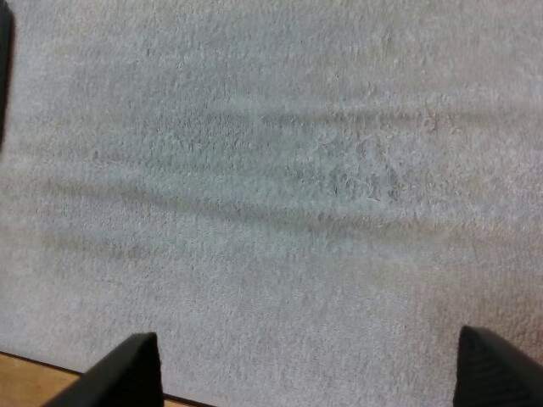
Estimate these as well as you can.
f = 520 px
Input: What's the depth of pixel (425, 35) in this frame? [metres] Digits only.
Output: 0.346
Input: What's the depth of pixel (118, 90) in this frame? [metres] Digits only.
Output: 0.474
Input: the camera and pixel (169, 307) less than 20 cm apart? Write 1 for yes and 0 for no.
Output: 0
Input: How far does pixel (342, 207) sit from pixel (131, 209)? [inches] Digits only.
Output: 7.6
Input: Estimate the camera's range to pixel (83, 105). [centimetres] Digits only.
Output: 49.2
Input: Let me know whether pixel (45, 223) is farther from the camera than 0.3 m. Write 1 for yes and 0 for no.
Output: 1
